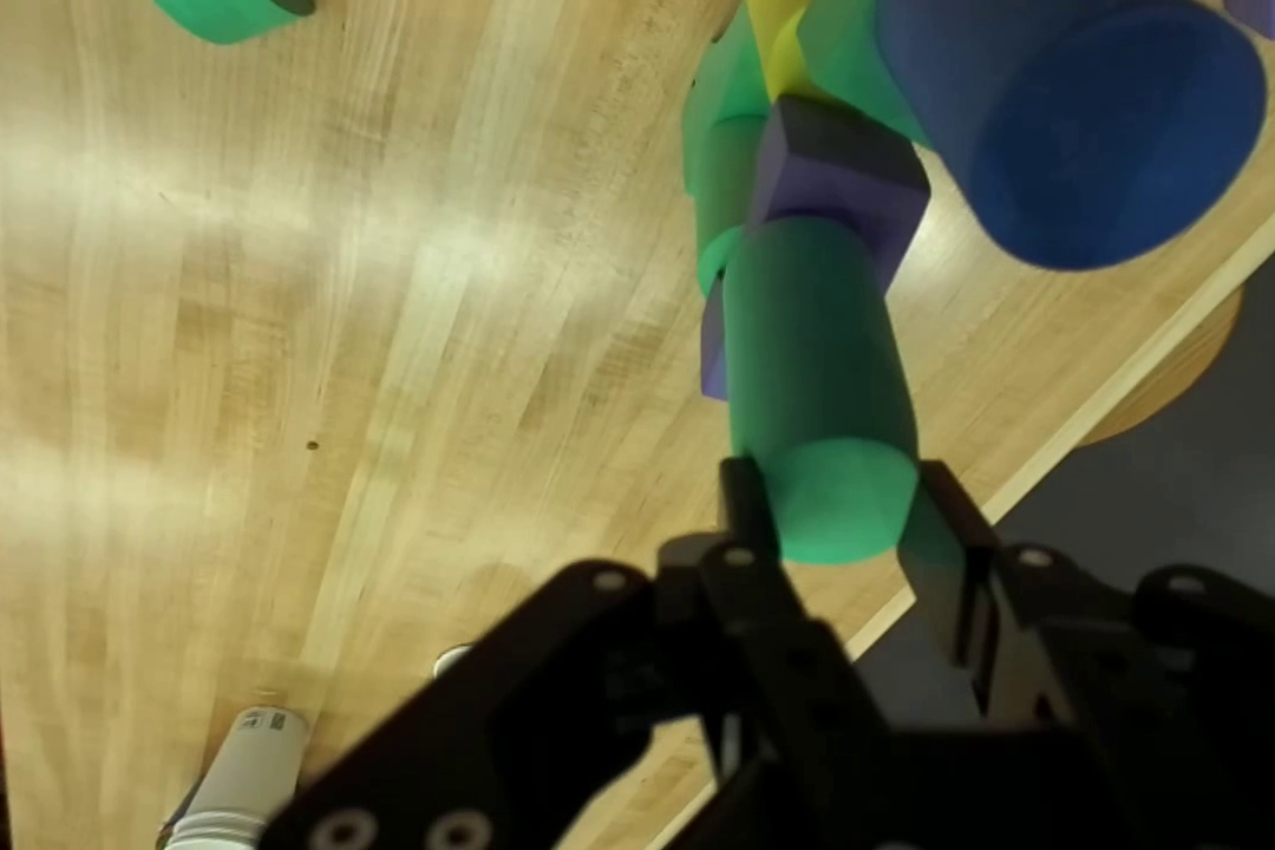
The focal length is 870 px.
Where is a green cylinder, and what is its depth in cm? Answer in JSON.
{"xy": [821, 405], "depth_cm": 15.5}
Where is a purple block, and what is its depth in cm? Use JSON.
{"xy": [842, 175], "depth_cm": 20.1}
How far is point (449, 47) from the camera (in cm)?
36.7
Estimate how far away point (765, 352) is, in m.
0.171
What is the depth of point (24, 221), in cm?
41.7
